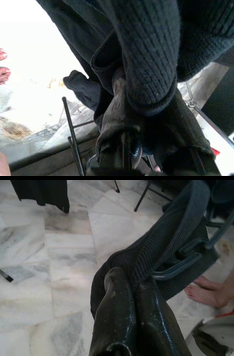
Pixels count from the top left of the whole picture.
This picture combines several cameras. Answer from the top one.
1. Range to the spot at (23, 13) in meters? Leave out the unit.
0.569
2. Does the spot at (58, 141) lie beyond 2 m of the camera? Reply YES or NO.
NO
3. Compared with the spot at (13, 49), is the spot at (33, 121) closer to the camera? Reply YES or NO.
NO
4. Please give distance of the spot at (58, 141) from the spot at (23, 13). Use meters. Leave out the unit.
0.952
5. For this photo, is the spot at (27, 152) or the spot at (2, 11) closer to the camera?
spot at (2, 11)
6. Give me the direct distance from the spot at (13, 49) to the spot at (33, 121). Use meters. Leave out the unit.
0.522
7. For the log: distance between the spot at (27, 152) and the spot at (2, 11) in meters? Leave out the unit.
0.979
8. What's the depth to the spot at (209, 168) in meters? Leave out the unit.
0.062
